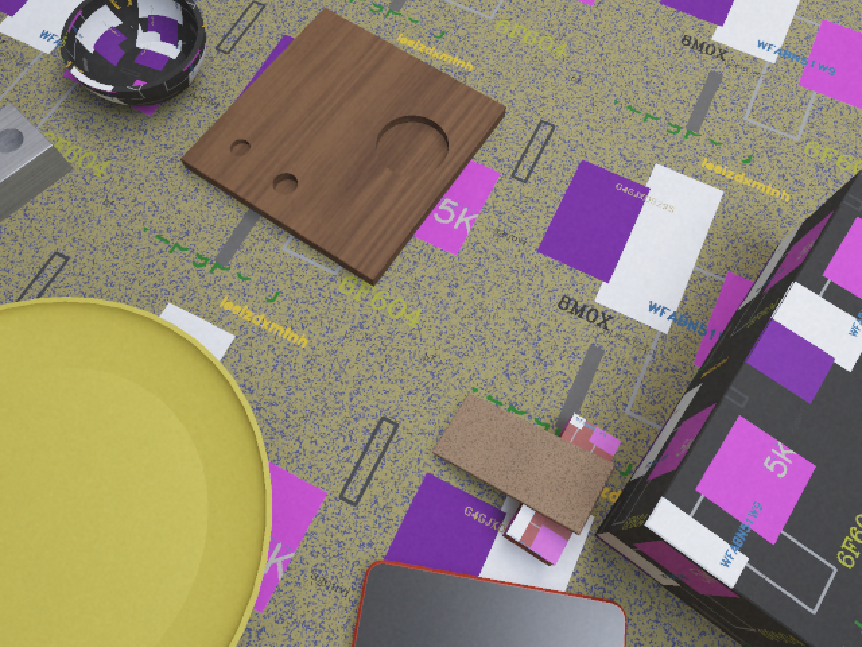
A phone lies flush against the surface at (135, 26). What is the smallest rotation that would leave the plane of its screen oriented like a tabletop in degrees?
53

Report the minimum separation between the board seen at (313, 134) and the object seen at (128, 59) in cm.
3.1

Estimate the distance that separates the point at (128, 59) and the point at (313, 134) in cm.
16.1

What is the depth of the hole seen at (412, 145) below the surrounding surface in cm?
0.8

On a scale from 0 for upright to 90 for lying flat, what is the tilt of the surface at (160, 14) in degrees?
29

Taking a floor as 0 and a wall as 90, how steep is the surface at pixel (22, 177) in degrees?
89

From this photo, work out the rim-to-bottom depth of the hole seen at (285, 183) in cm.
0.8

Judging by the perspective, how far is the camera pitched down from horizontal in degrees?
69

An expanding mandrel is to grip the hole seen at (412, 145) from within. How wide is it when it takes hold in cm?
5.1

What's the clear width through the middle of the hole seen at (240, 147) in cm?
1.4

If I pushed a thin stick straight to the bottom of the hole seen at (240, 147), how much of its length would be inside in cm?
0.5

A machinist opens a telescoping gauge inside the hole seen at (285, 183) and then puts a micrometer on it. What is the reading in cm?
1.7

